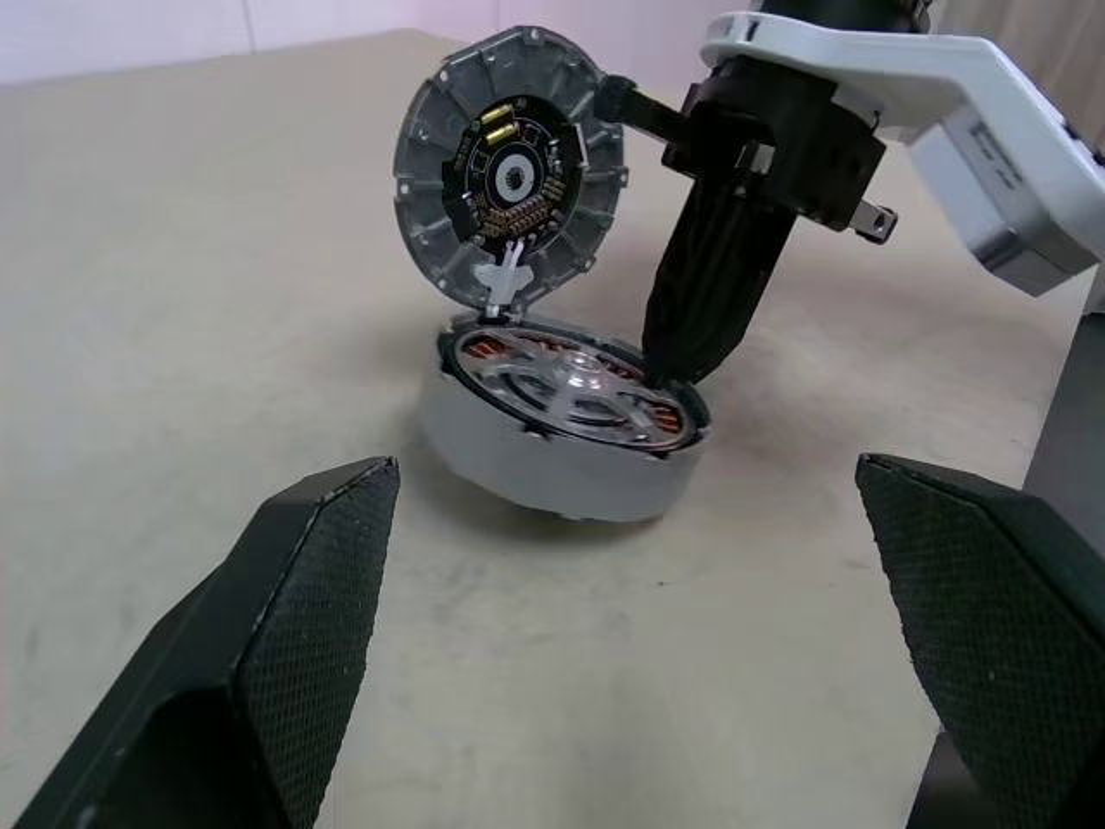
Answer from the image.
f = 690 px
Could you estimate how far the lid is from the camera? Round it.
Around 22 centimeters.

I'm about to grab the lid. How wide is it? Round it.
Best guess: 8 centimeters.

